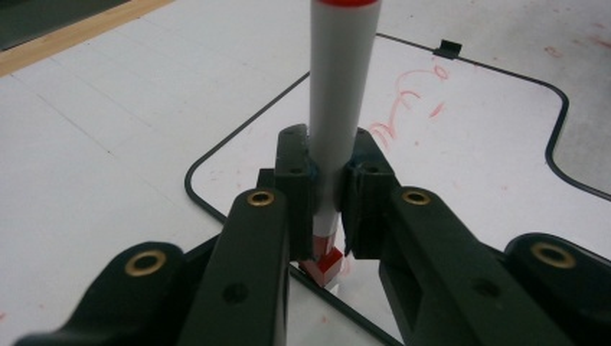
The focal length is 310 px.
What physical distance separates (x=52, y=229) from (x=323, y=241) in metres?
0.149

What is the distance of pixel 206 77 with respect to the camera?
244 mm

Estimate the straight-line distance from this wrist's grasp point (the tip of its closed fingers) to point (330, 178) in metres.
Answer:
0.019

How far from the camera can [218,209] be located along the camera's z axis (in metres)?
0.162

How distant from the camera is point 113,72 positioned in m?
0.254

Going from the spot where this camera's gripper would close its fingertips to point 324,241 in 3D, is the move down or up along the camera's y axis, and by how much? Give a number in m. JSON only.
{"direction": "down", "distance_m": 0.028}

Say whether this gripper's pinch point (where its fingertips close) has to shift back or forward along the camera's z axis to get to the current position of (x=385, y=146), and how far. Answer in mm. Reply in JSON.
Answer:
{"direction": "forward", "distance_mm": 77}

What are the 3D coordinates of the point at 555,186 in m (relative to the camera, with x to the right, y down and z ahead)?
(0.130, 0.007, 0.161)

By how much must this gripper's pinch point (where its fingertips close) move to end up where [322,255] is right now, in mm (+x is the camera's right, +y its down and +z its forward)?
(1, 34, 4)

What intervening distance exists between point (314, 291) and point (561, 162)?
0.156m

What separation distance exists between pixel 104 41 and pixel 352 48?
0.315 metres

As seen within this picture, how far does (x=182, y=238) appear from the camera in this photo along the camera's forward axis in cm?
15.5

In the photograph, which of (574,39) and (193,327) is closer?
(193,327)

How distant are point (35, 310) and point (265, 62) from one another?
0.209 metres

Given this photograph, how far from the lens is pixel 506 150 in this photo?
0.586 feet

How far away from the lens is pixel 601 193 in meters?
0.157

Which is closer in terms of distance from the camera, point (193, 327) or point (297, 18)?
point (193, 327)

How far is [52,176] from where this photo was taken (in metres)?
0.186

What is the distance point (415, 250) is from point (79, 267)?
0.158m

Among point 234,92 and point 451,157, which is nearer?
point 451,157

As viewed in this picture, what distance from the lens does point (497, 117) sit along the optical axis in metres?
0.197

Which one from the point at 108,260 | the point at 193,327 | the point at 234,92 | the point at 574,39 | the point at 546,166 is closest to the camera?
the point at 193,327

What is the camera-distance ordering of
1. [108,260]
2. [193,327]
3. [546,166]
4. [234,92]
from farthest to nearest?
[234,92], [546,166], [108,260], [193,327]

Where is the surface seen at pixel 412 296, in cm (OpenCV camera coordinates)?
(2.4, 2.8, 7.1)

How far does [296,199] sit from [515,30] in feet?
0.961

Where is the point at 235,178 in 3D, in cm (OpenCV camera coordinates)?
(-3.9, 0.3, 17.5)

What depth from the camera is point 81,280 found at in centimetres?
14.4
